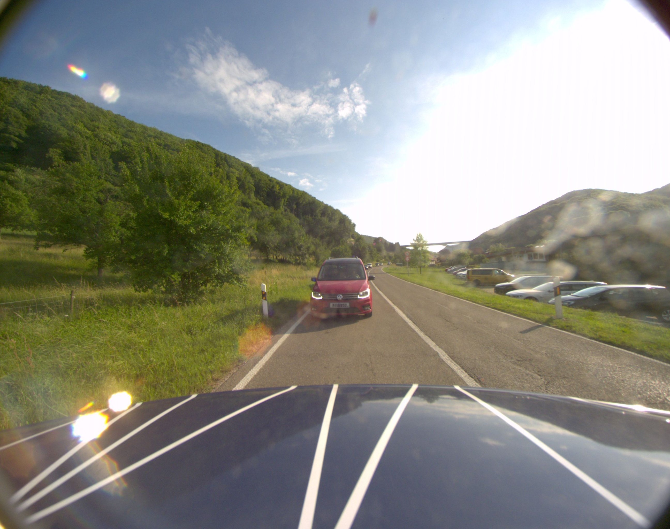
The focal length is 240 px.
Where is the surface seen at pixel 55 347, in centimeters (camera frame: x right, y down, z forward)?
(-499, 142, 418)

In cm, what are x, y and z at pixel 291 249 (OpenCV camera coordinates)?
(-725, -282, 3770)

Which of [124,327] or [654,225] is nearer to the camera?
[124,327]

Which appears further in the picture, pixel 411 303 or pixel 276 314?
pixel 411 303

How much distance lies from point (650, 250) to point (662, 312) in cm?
1839

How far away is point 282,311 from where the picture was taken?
777 centimetres

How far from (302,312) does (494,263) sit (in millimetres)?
79608

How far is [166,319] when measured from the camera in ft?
20.3

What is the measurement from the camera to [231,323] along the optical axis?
619 centimetres

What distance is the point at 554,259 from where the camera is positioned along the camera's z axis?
119 feet

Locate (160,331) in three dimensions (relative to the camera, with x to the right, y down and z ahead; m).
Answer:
(-3.95, 1.44, 5.29)

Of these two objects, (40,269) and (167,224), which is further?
(40,269)

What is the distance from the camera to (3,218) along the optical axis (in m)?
29.7

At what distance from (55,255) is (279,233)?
72.8ft

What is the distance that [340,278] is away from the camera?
8.96 m

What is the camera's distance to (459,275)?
38.3 meters

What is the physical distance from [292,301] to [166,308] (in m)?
4.70

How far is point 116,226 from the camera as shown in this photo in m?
16.4

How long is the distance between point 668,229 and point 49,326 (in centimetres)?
3631

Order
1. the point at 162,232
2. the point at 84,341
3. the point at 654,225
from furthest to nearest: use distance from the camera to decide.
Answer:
the point at 654,225, the point at 162,232, the point at 84,341

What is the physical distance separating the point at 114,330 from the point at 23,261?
66.3 feet

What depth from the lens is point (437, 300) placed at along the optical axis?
10367mm

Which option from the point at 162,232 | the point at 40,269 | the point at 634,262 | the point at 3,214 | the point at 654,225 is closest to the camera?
the point at 162,232
